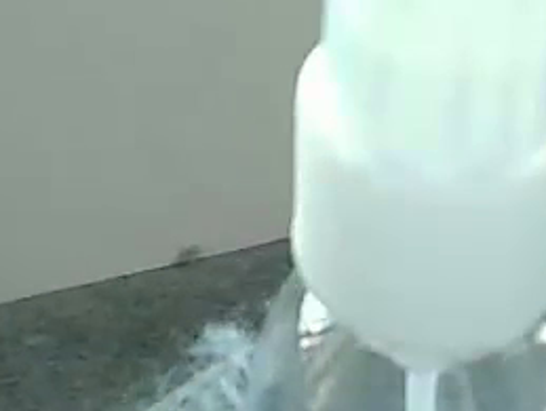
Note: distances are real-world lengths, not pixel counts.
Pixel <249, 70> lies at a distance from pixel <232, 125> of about 2.9 centimeters.
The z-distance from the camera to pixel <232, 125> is 48.7 centimeters.
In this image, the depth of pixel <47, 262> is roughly 47.0 centimeters.
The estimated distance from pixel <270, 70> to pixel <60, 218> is 12.7 centimeters.
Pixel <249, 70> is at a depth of 47.9 centimeters.
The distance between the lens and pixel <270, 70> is 48.4 centimeters.
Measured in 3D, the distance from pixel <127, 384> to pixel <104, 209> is 9.4 centimeters.
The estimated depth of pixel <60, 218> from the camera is 46.4 centimeters.
